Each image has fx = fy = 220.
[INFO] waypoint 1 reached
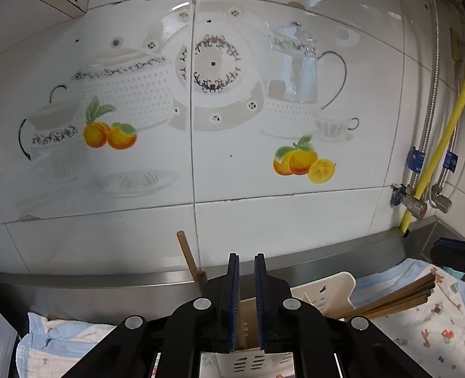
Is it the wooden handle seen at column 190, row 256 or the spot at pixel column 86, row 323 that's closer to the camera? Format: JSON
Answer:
{"result": "wooden handle seen at column 190, row 256"}
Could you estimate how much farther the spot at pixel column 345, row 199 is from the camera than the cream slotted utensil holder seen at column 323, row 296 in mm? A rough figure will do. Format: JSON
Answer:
{"result_mm": 61}
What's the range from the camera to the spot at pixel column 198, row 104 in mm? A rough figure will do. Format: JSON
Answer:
{"result_mm": 225}
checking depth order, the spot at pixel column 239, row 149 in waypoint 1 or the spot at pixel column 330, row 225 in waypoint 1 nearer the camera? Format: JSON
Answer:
{"result": "spot at pixel column 239, row 149 in waypoint 1"}
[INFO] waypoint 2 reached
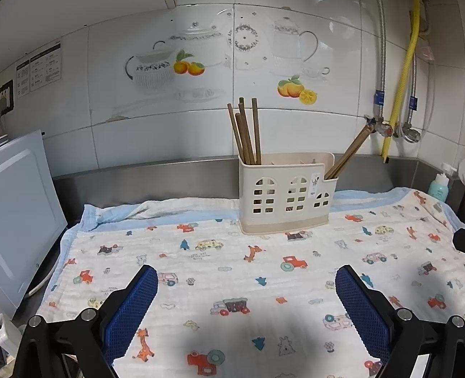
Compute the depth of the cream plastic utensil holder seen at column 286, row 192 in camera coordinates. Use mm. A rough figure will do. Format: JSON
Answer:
{"result_mm": 390}
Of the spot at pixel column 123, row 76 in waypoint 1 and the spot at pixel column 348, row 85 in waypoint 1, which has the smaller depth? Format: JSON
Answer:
{"result": "spot at pixel column 123, row 76 in waypoint 1"}
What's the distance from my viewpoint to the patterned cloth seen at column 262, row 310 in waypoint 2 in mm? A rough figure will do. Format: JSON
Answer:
{"result_mm": 267}
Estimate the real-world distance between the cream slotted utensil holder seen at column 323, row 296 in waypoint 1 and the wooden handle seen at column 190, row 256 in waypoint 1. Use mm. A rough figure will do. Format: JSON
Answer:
{"result_mm": 203}
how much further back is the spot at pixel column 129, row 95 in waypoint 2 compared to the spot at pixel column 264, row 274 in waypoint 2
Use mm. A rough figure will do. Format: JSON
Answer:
{"result_mm": 88}
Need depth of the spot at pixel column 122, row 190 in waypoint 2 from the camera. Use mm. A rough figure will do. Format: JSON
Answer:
{"result_mm": 477}
